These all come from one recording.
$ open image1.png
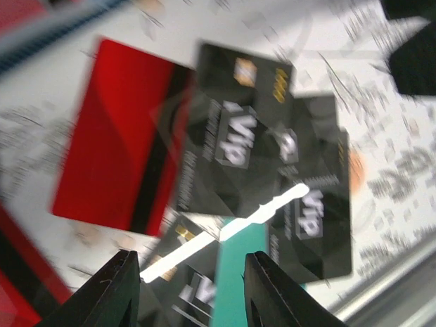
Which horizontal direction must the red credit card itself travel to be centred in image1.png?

Right.

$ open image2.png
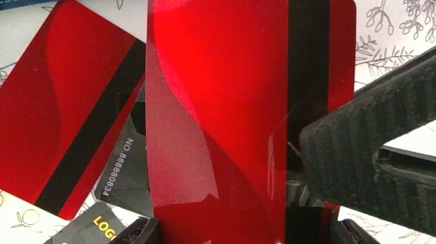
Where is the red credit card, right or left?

Left.

